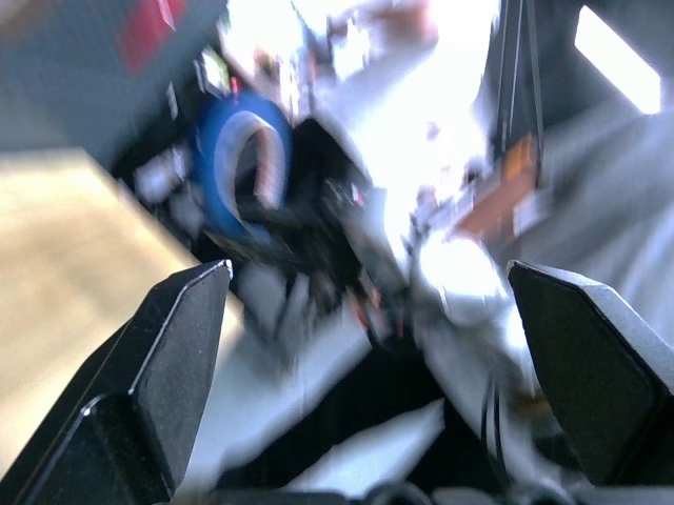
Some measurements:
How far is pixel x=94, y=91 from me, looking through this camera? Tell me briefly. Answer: 410 mm.
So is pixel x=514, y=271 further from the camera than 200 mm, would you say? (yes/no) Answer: No.
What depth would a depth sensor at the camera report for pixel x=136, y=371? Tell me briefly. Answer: Somewhere near 62 mm.
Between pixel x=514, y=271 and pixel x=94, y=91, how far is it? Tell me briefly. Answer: My estimate is 452 mm.
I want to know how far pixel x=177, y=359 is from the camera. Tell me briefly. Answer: Depth: 75 mm.
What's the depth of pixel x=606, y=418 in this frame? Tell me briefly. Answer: Around 76 mm.
